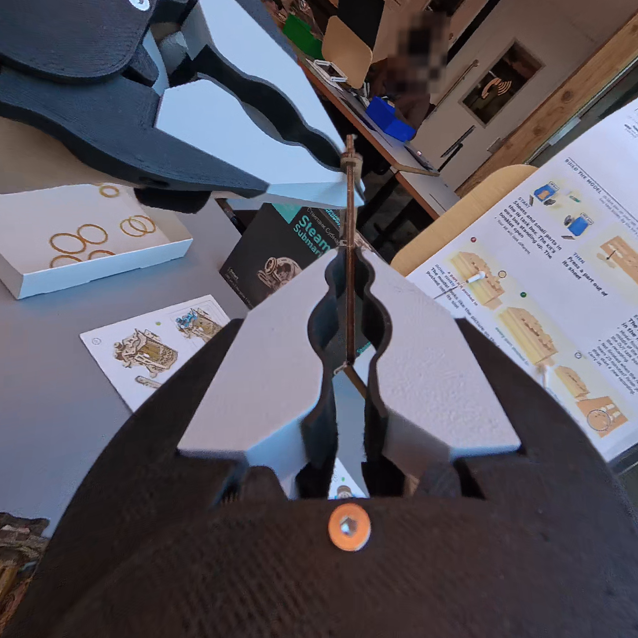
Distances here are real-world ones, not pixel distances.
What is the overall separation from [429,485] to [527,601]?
18mm

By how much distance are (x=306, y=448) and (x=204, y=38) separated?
13.3 cm

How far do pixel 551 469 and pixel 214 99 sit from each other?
0.135 m

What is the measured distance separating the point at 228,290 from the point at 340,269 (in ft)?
1.191

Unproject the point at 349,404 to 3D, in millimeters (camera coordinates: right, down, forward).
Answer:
(43, 106, 471)

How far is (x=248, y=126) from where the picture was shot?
0.402ft

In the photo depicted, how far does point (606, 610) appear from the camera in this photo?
4.4 centimetres

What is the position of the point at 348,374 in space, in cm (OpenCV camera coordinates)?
(4.4, 7.1, 49.8)

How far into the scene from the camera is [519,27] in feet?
10.822

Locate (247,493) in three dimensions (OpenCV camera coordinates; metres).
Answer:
(-0.011, 0.027, 0.062)

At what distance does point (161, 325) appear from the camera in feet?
1.255

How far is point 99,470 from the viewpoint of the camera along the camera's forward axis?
69mm

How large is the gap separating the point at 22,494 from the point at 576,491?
317 millimetres

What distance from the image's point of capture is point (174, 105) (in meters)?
0.107

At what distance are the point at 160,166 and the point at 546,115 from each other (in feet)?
9.040

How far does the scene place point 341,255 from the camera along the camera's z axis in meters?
0.124

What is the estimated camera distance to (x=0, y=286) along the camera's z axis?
1.055 feet

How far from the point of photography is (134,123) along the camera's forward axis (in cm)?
10.1
